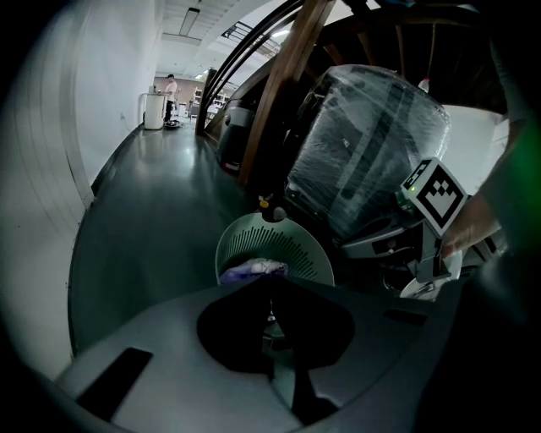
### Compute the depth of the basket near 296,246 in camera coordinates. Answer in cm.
47.8 centimeters.

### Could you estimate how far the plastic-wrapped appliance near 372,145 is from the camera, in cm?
39.9 centimeters.

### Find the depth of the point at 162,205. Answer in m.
0.647 meters.

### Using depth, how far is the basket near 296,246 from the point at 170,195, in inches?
33.1 inches.

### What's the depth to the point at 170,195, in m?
0.730 meters.

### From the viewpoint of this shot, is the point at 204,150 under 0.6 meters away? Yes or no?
No.

